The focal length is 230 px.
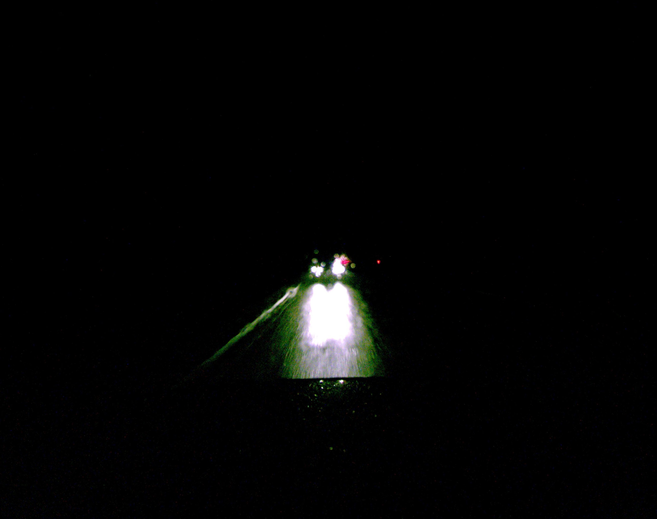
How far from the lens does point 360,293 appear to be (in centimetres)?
1089

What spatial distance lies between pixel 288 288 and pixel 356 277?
9.31m

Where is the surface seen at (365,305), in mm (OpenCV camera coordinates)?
(1247, 1534, 8128)

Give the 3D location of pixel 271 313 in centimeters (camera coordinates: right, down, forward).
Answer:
(-178, 156, 705)

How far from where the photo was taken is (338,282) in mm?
17336

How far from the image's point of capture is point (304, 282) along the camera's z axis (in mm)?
15916

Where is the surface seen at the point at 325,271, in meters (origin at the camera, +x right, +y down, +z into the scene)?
(-0.33, 0.67, 17.18)

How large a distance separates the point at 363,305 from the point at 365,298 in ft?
5.02

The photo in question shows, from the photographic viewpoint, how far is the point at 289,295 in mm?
10470

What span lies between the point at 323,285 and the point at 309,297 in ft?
15.3

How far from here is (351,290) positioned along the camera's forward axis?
39.6ft

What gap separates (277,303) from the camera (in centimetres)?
848

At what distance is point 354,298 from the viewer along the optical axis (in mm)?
9624

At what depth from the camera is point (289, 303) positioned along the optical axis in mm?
8992

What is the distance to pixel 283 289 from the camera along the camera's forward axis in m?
12.6
